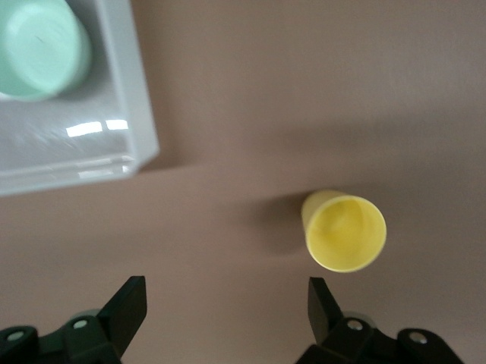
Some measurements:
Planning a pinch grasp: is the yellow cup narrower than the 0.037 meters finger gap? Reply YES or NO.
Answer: NO
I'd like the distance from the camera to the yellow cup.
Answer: Depth: 0.348 meters.
